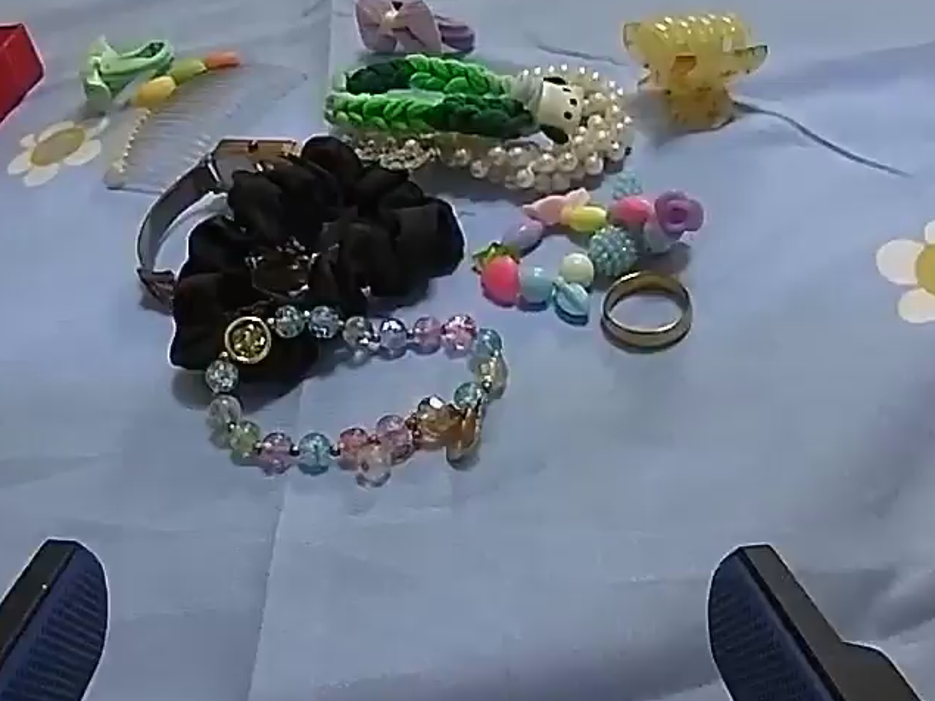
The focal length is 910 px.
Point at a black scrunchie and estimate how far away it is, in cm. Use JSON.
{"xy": [336, 231], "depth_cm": 25.0}
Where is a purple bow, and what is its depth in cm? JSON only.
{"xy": [393, 25], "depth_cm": 33.0}
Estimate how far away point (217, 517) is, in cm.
20.8
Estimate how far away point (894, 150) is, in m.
0.25
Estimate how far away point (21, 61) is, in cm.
39.5
